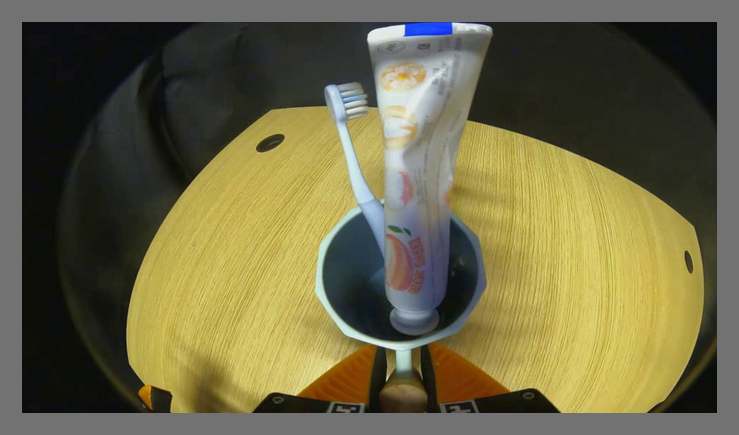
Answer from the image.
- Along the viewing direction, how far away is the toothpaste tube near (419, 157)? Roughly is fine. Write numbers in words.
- seven centimetres
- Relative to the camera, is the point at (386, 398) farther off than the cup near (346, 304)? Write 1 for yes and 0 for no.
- 0
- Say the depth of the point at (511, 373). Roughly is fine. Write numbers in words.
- thirteen centimetres
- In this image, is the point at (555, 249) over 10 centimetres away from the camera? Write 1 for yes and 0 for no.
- 1
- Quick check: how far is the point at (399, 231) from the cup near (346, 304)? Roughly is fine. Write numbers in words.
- six centimetres
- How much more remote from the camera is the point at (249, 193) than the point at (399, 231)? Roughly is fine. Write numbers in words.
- twenty-two centimetres
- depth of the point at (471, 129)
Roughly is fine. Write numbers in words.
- thirty-three centimetres
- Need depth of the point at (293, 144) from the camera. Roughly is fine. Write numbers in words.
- thirty-six centimetres
